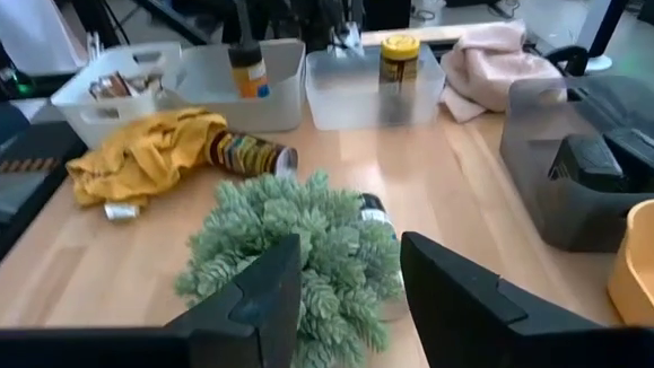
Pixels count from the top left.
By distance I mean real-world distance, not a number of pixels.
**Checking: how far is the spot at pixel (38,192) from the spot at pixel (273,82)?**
37.3 cm.

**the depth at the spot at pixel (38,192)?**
46.4 cm.

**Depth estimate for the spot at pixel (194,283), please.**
22.7 cm.

